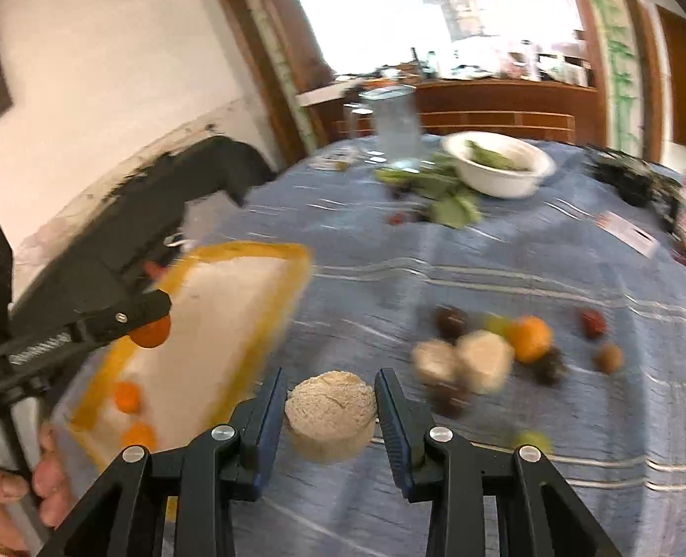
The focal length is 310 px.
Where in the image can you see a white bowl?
(501, 165)

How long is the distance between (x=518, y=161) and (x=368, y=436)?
423 mm

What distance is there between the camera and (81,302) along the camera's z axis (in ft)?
2.432

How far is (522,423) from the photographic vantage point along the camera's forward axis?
0.513 feet

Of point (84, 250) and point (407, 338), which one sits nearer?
point (407, 338)

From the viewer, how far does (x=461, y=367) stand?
0.589 feet

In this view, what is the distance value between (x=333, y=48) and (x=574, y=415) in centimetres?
158.6

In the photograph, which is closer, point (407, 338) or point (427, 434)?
point (427, 434)

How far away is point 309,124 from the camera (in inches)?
57.40

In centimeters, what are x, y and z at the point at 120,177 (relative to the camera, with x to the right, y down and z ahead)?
(-95.6, -45.9, 101.0)

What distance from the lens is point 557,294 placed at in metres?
0.221

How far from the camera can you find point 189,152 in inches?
44.82

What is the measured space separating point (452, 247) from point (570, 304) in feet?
0.433

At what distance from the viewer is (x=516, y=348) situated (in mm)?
183

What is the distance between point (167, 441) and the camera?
0.212 meters

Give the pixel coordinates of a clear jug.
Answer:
(394, 128)

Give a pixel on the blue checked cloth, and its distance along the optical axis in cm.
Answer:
(481, 262), 27.5 cm

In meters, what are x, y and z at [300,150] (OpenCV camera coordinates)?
(-0.227, -0.711, 1.569)

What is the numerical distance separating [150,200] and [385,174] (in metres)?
0.965
